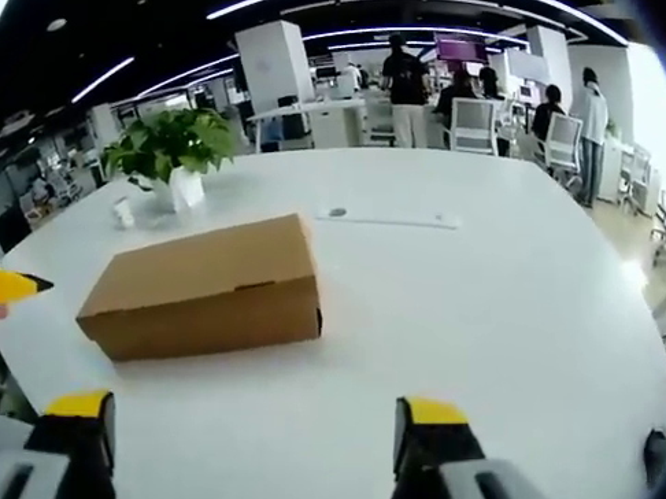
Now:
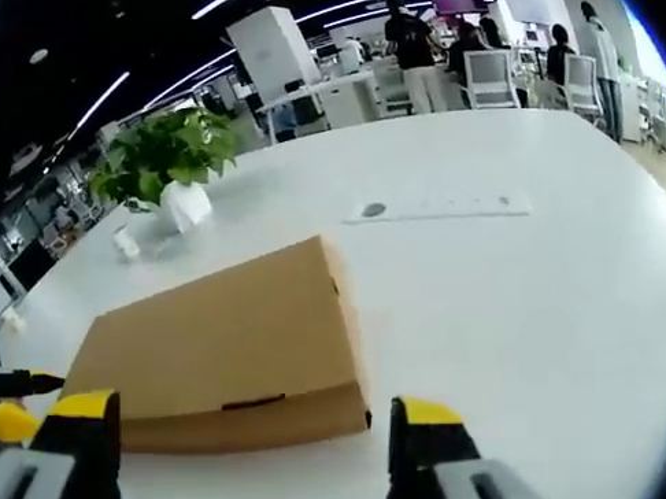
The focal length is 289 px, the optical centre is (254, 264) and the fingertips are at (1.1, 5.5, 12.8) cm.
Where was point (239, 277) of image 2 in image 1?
[232, 234]
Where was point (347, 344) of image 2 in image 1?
[309, 263]
